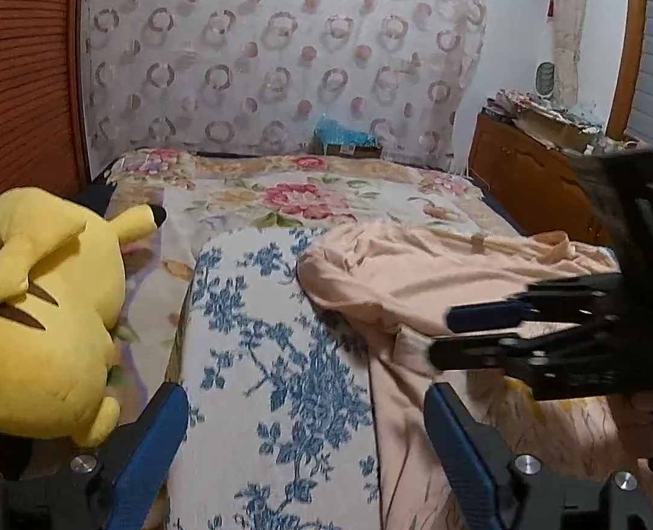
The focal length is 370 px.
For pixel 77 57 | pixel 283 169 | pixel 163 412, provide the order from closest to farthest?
pixel 163 412, pixel 77 57, pixel 283 169

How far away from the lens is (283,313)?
28.1 centimetres

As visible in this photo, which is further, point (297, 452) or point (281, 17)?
point (281, 17)

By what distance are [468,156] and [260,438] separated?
2.354m

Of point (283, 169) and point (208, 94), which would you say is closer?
point (283, 169)

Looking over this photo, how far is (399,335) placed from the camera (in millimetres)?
250

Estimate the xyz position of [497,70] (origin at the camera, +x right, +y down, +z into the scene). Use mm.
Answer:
(1053, -1205, 1907)

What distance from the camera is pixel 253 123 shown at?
1.889 metres

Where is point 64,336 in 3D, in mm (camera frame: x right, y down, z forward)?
(-294, 75, 341)

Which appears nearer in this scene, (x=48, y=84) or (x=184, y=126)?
(x=48, y=84)

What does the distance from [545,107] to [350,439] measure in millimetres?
1961

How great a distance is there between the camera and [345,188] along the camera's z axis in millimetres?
1223

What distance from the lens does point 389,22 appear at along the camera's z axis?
169.5 centimetres

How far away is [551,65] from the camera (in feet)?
5.725

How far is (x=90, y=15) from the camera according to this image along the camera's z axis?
1.329 m

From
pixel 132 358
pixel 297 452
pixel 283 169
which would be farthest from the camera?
pixel 283 169

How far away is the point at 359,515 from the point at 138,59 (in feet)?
6.847

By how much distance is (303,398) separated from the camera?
220 millimetres

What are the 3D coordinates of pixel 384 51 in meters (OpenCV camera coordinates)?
(0.326, -1.158, 1.783)

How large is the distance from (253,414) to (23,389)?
27.1 cm

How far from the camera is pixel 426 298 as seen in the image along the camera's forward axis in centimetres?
31.9

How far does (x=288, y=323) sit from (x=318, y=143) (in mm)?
1764

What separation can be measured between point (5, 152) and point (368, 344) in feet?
2.690
